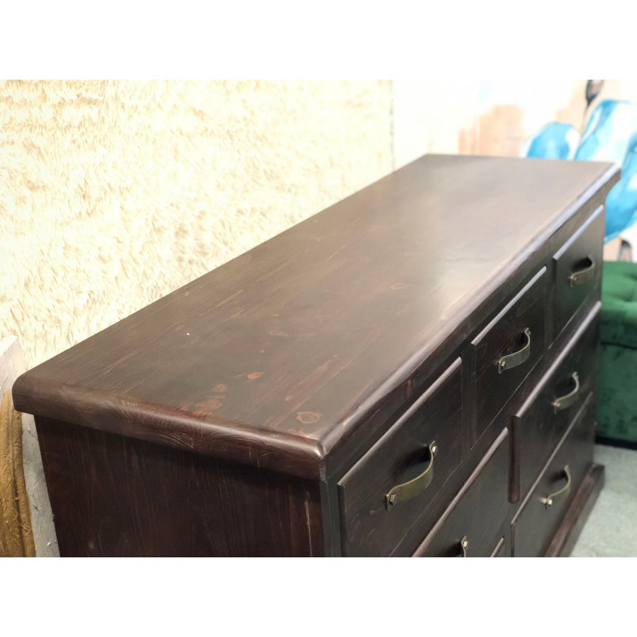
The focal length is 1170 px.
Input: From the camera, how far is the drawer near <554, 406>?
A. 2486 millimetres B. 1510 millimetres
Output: A
